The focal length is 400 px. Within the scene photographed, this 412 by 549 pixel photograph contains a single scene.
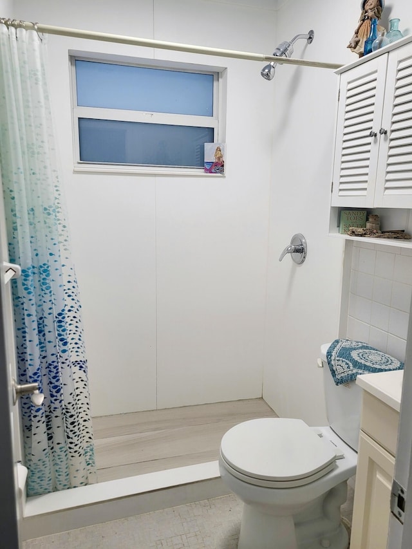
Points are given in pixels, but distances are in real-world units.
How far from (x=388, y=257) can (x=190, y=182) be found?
126 centimetres

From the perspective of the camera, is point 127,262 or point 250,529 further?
point 127,262

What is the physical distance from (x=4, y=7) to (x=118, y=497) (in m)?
2.19

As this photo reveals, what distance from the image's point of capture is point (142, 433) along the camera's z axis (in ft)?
7.68

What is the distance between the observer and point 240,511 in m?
1.80

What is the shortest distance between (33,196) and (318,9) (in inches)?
64.6

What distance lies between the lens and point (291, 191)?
2293 mm

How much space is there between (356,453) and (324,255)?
92cm

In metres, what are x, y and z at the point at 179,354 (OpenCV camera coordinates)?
(-0.17, 0.52, 2.58)

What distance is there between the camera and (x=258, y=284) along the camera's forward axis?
264cm

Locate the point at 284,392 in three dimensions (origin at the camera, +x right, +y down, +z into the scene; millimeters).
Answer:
(485, 735, 2467)

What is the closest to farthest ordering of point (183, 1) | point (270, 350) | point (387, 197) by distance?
1. point (387, 197)
2. point (183, 1)
3. point (270, 350)

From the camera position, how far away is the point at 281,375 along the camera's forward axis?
2492mm

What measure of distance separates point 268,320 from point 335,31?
166 centimetres

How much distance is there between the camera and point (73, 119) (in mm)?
2260

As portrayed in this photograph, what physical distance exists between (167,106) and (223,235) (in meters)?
0.85

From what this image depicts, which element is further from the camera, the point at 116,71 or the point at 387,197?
the point at 116,71

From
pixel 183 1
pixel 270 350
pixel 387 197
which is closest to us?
pixel 387 197

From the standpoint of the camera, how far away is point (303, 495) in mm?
1370

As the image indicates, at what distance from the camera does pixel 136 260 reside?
7.89 ft

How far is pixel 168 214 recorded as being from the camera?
2.41 m

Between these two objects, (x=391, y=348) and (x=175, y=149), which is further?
(x=175, y=149)

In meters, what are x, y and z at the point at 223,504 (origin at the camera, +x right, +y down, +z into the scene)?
(0.08, 1.06, 1.84)
